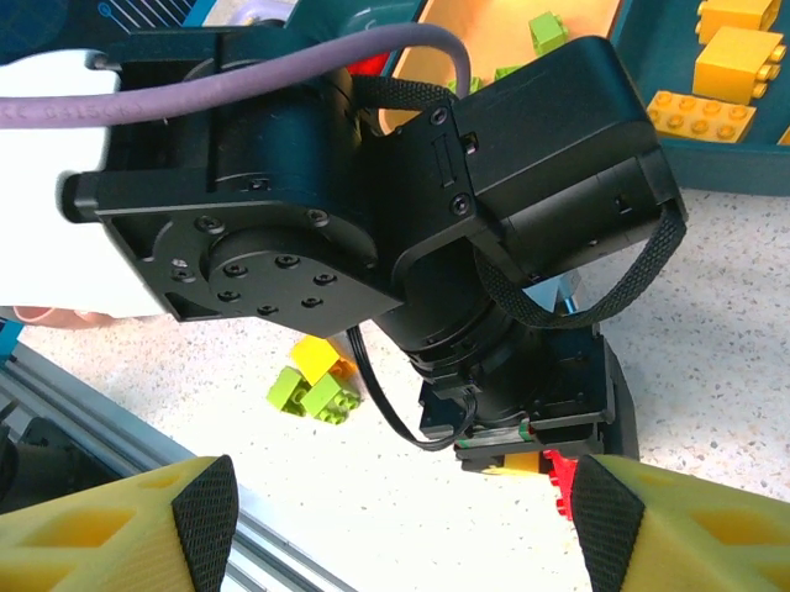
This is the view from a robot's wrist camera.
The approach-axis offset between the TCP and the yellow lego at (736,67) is 11 inches.
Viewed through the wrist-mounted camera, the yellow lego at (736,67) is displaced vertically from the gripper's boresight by 3 inches up.
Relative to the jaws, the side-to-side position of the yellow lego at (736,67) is 9 inches right.
